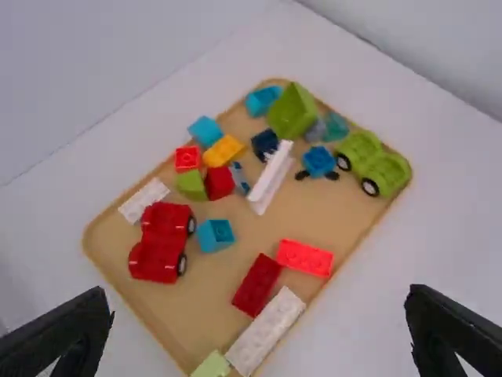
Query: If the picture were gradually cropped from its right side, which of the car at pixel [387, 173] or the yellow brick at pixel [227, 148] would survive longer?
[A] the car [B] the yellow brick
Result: B
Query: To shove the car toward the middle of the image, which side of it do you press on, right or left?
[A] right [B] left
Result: A
